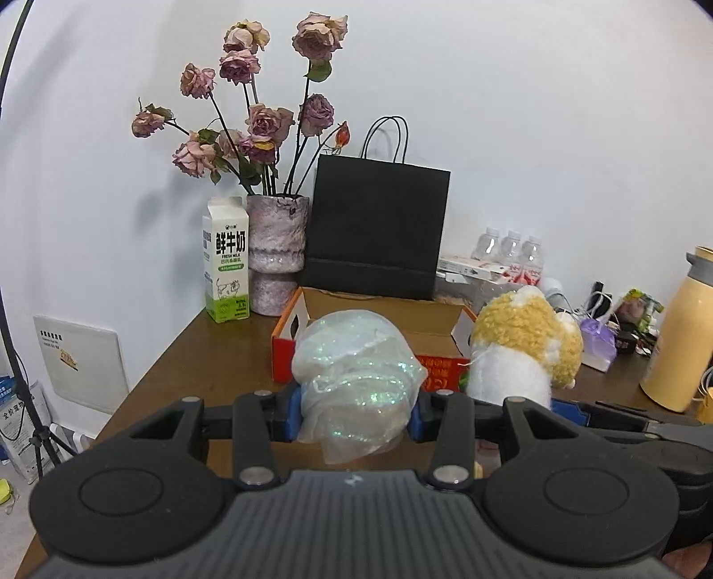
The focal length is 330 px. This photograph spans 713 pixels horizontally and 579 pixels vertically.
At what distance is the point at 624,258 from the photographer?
2.524ft

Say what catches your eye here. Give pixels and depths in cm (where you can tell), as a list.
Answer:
- yellow thermos [682, 334]
- red cardboard box [285, 343]: 42.0 cm
- milk carton [224, 263]: 57.4 cm
- black paper bag [374, 227]: 61.8 cm

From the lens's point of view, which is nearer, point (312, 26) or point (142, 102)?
point (312, 26)

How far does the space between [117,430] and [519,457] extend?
15.97 inches

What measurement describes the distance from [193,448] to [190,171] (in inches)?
19.82

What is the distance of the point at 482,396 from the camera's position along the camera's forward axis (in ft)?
0.556

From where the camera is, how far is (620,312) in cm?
75.1

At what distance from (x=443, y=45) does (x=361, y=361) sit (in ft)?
2.603

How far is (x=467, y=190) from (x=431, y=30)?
15.95 inches

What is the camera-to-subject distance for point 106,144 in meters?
0.616

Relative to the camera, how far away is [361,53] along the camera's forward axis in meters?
0.597

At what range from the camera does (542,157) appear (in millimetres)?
680

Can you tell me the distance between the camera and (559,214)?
726mm

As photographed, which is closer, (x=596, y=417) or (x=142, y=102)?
(x=596, y=417)

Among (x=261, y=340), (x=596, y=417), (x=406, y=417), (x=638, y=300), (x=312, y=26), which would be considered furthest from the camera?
(x=638, y=300)

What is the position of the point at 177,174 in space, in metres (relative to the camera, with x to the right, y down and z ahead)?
(-0.419, -0.289, 0.664)

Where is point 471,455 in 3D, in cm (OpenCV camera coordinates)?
(2.7, 3.6, 6.7)

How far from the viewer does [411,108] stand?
25.34 inches
